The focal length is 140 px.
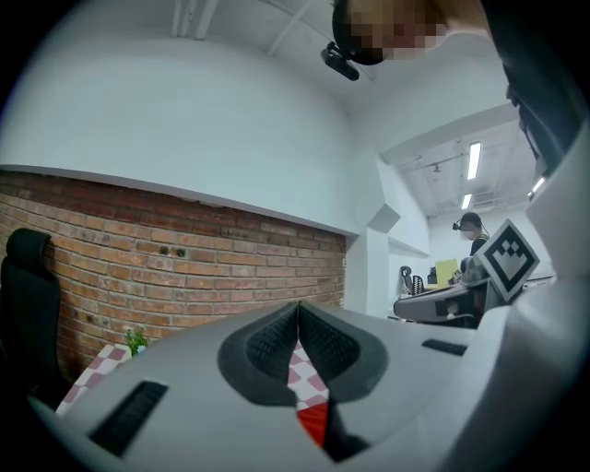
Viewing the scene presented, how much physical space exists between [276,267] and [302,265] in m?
0.180

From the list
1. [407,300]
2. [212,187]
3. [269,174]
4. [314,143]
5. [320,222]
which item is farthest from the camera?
[314,143]

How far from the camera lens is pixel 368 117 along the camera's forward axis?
3.522 feet

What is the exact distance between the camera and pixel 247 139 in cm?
56.0

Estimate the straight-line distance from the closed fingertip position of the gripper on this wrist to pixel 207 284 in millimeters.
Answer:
591

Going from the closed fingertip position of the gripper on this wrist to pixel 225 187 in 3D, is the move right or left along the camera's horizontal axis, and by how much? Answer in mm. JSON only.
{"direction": "left", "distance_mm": 280}

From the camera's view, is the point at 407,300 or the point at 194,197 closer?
the point at 407,300

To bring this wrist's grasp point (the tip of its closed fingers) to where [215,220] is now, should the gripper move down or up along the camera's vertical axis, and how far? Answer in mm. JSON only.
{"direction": "up", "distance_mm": 121}

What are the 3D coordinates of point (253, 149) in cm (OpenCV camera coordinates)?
(-19.8, -40.0, 57.3)

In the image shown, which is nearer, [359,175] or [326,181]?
[326,181]

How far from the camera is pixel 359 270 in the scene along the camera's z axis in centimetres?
95.4

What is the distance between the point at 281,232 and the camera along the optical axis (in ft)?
2.535

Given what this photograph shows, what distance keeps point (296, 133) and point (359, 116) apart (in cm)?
104.3

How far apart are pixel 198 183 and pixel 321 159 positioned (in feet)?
2.412

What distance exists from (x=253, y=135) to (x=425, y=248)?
449.7cm

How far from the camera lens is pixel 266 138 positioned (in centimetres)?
62.3

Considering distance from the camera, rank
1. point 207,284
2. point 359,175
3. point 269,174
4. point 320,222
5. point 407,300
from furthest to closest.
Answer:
point 359,175
point 320,222
point 269,174
point 207,284
point 407,300

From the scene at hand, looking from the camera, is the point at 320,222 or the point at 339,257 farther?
the point at 339,257

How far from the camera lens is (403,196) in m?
2.072

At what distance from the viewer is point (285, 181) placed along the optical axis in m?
0.657

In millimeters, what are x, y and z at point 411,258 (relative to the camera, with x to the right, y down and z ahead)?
(2400, 478, 2377)

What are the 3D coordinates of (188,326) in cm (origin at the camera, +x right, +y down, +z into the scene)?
(-45.8, 39.1, 44.3)

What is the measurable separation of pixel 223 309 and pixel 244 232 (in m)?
0.372

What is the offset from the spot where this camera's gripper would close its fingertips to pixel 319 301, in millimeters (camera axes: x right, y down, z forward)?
(149, 388, 756)

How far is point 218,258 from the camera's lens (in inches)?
22.37

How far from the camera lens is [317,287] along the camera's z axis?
873 millimetres

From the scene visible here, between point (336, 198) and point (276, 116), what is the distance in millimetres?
635
